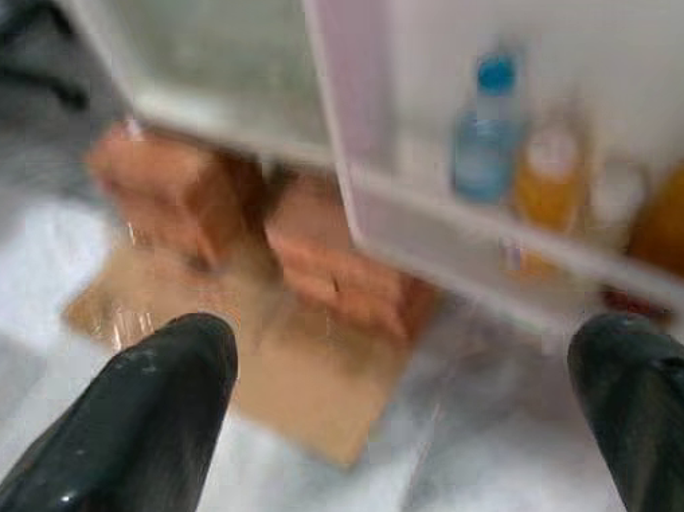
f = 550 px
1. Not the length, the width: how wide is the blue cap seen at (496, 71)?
0.028 meters
